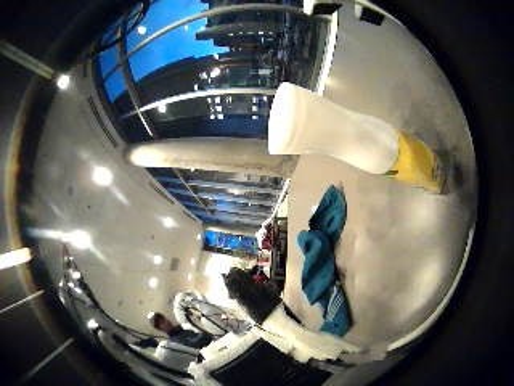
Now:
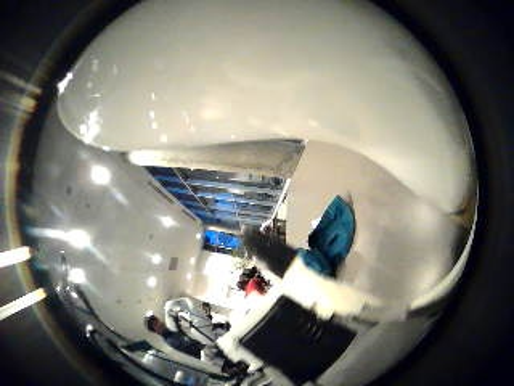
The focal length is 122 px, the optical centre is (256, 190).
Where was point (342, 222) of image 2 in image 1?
[336, 207]
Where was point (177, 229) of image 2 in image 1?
[177, 229]
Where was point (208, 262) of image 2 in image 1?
[208, 263]
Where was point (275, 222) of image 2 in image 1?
[275, 220]
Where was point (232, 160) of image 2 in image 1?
[232, 160]
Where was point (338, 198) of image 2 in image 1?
[332, 187]
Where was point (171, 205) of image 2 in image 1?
[171, 205]
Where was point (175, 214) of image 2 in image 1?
[176, 215]
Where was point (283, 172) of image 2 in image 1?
[283, 172]
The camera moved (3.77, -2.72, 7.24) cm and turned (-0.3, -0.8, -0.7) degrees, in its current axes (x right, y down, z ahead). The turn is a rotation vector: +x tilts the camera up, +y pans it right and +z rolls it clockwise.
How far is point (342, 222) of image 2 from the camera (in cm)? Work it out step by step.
In image 1: (336, 207)
Lens distortion: too large to triangulate
Depth by eye ~ 25.4 cm
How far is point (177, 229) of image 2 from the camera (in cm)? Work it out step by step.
In image 1: (177, 229)
Lens distortion: too large to triangulate
Depth by eye ~ 421.8 cm
